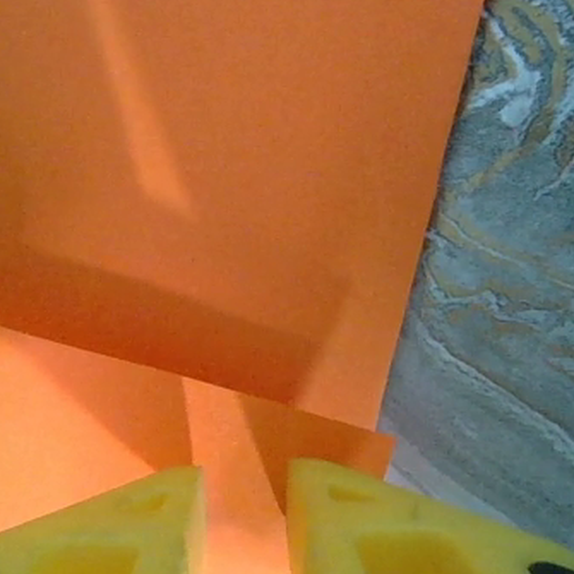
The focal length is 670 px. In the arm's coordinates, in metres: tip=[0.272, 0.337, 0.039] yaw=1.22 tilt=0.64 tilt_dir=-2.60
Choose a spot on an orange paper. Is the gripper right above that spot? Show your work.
Orange paper: at (132, 77)
Going straight down, the gripper lands at: (272, 476)
Error right in the picture ≈ -0.023 m
Error up in the picture ≈ 0.061 m
Picture right, in the arm's axes = (cos(yaw), sin(yaw)) = (cos(1.22), sin(1.22)) = (0.344, 0.939)
Picture up, in the arm's axes = (-sin(yaw), cos(yaw)) = (-0.939, 0.344)
Move = error right · picture right + error up · picture up = -0.023 · (0.344, 0.939) + 0.061 · (-0.939, 0.344) = (-0.065, -0.001) m
New position = tip + move = (0.272, 0.337) + (-0.065, -0.001) = (0.207, 0.336) m
Distance to move = √((-0.065)² + (-0.001)²) = 0.065 m
Lined up (within 0.02 m)? 0.065 ≥ 0.02, so no
